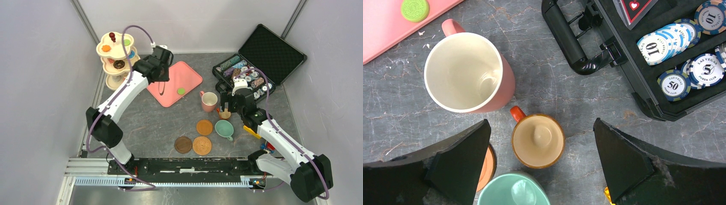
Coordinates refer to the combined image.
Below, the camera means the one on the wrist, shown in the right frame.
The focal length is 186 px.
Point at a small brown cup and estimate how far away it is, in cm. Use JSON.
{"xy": [537, 140], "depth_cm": 27.0}
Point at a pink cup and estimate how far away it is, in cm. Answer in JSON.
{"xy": [465, 72], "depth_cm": 24.0}
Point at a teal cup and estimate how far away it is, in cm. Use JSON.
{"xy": [513, 189], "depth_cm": 26.9}
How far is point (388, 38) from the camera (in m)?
0.301
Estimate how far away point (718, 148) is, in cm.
25.7
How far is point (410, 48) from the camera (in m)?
0.301
